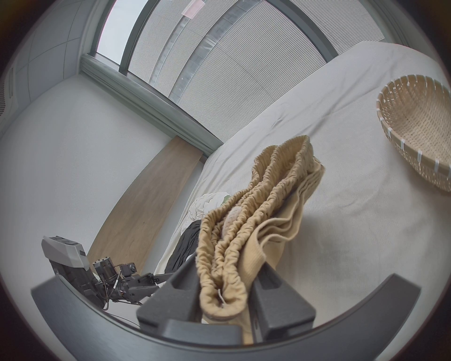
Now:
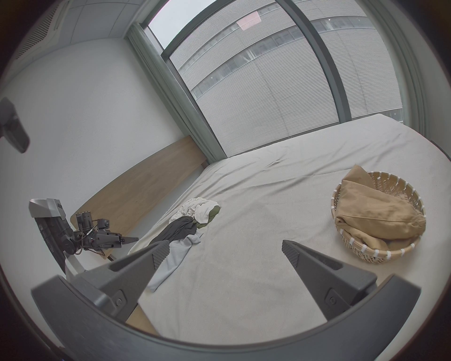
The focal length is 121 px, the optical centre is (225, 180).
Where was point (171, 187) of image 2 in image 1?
[175, 194]
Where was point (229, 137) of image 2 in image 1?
[217, 121]
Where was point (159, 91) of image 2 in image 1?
[130, 104]
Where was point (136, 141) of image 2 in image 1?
[123, 162]
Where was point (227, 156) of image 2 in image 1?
[223, 141]
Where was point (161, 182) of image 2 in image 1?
[163, 193]
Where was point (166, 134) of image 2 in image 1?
[152, 143]
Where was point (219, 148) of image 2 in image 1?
[212, 137]
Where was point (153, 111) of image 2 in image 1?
[132, 126]
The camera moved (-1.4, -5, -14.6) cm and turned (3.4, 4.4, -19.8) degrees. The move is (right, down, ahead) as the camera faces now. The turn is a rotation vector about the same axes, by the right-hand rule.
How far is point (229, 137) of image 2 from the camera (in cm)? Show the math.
Match in image 1: (217, 121)
Lens distortion: small
Corrected for the turn = (217, 121) rotated by (-3.4, -4.4, 19.8) degrees = (227, 129)
Parallax in y = 129 - 137 = -8 px, too small to triangulate
Estimated depth ≈ 140.5 cm
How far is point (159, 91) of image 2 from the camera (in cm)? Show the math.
Match in image 1: (130, 104)
Lens distortion: too large to triangulate
Estimated depth ≈ 118.8 cm
